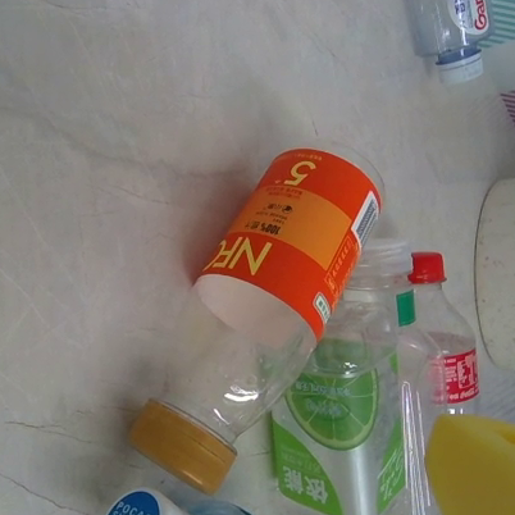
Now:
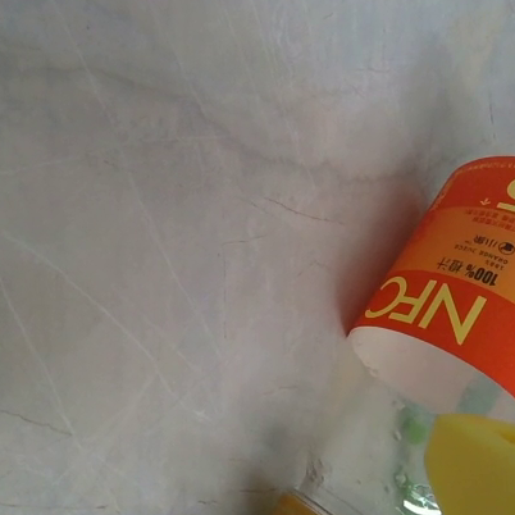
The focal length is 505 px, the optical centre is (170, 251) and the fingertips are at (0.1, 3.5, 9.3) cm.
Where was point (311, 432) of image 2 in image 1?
[168, 362]
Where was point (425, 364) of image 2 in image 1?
[234, 294]
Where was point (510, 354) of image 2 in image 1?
[287, 279]
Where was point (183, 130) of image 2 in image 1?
[38, 136]
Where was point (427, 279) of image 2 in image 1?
[237, 237]
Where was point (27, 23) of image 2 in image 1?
out of view
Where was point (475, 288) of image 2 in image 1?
[265, 238]
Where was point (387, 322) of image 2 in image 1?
[211, 269]
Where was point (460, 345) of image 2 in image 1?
[253, 275]
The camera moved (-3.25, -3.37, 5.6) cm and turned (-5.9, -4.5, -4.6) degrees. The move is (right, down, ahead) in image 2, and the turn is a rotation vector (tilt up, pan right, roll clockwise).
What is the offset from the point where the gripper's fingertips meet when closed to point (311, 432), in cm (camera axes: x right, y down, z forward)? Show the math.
In image 1: (168, 362)
Lens distortion: small
Corrected for the turn = (168, 362) rotated by (5.9, 4.5, 4.6) degrees = (201, 310)
Disparity in y = 310 - 432 = -122 px
Pixels from centre = 310 - 251 = 59 px
Depth = (focal length · move down - pixels from centre · move ahead) / disparity = (505 · (-3.37) - 59 · 5.6) / (-122) = (-1701.85 - 330.4) / (-122) = -2032.25 / (-122) = 16.7 cm
Right of the camera = (x - centre x) · depth / focal length = (311 - 170) · 16.7 / 505 = 4.7 cm
Down from the camera = (y - centre y) · depth / focal length = (432 - 251) · 16.7 / 505 = 6.0 cm
From the fingertips = (right, down, depth) - fingertips = (4.7, 6.0, 16.7) - (0.1, 3.5, 9.3) = (4.6, 2.5, 7.4) cm
Between the fingers? no
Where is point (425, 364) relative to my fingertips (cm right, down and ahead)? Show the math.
In image 1: (234, 294)
Lens distortion: small
Corrected for the turn = (234, 294) rotated by (5.9, 4.5, 4.6) degrees = (273, 249)
Disparity in x = 273 - 425 = -152 px
Pixels from centre = 273 - 170 = 103 px
Depth = (focal length · move right - pixels from centre · move ahead) / disparity = (505 · (-3.25) - 103 · 5.6) / (-152) = (-1641.25 - 576.8) / (-152) = -2218.05 / (-152) = 14.6 cm
Right of the camera = (x - centre x) · depth / focal length = (425 - 170) · 14.6 / 505 = 7.4 cm
Down from the camera = (y - centre y) · depth / focal length = (364 - 251) · 14.6 / 505 = 3.3 cm
From the fingertips = (right, down, depth) - fingertips = (7.4, 3.3, 14.6) - (0.1, 3.5, 9.3) = (7.3, -0.2, 5.3) cm
Between the fingers? no
